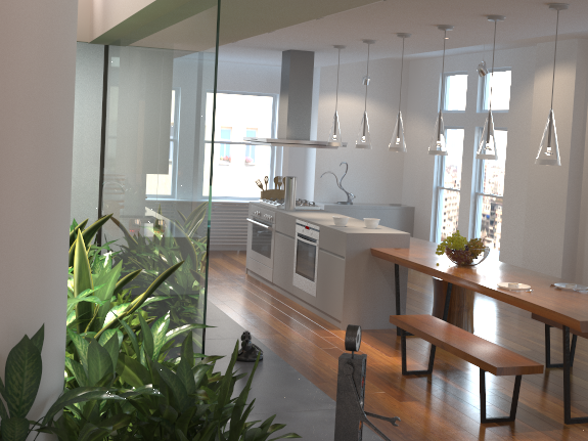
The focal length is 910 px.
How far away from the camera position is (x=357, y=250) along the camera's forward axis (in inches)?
303

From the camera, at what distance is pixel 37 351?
9.41 ft

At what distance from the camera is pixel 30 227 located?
2.99 metres

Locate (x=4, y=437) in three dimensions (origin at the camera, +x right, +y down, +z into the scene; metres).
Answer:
(-0.91, 0.68, 2.92)

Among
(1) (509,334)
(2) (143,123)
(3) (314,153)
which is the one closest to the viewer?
(2) (143,123)

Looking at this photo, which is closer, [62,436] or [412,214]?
[62,436]

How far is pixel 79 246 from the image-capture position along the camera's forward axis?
4.19 meters

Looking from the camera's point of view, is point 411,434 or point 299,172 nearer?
point 411,434

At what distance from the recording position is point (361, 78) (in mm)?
12175

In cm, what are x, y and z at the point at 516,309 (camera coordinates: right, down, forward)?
(224, 89, 906)

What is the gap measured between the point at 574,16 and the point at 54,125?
13.6ft

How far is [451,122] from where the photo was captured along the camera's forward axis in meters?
11.3

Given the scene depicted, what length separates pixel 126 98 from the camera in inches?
246

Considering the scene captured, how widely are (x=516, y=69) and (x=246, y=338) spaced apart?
19.7 feet

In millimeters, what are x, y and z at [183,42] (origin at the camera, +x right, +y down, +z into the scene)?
(-552, -892, 4532)

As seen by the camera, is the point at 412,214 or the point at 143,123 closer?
the point at 143,123

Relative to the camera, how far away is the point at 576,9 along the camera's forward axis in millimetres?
5672

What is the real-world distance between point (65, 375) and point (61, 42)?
148 cm

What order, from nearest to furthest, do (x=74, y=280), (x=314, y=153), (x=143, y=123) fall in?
(x=74, y=280)
(x=143, y=123)
(x=314, y=153)

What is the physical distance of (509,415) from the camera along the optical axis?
5.45 meters

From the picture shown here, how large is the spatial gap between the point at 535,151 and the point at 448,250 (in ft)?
9.69

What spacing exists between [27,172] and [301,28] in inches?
193

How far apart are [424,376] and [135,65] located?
2898 millimetres
